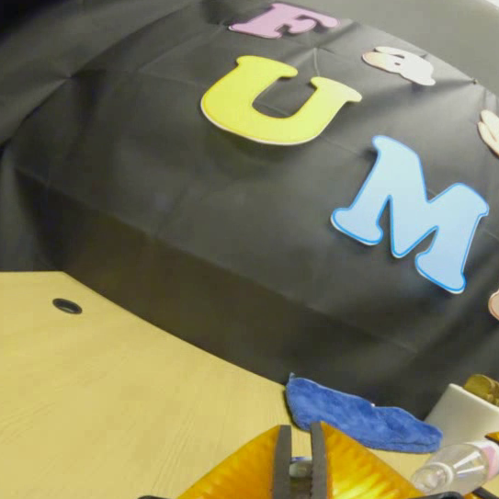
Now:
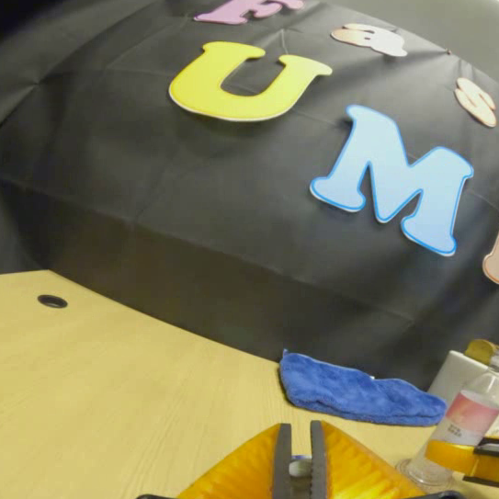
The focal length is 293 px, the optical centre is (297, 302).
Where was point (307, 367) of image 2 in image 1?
[312, 392]
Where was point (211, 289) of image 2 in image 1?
[225, 309]
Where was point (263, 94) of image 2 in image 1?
[293, 117]
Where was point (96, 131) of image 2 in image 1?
[124, 138]
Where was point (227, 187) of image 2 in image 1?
[250, 210]
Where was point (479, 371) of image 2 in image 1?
[475, 404]
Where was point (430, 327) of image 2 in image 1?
[433, 360]
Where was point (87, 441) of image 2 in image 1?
[104, 454]
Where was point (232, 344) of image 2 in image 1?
[240, 364]
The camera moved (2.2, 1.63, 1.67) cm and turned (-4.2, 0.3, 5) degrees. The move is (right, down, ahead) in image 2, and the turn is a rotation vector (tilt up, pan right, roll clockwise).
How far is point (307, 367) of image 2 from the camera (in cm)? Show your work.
Match in image 1: (312, 392)
Lens distortion: too large to triangulate
Depth by eye ≈ 54.1 cm
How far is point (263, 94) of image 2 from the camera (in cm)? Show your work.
Match in image 1: (293, 117)
Lens distortion: too large to triangulate
Depth by eye ≈ 52.7 cm
